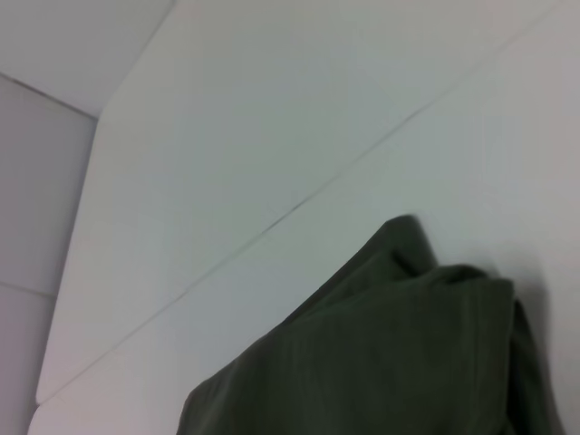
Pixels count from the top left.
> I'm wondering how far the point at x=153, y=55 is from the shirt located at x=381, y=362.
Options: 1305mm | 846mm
846mm
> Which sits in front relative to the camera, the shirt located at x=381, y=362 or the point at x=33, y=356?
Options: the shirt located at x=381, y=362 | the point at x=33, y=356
the shirt located at x=381, y=362
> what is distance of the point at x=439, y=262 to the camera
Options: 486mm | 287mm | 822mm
287mm
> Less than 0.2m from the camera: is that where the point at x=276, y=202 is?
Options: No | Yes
No
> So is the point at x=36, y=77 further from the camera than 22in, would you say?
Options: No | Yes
Yes
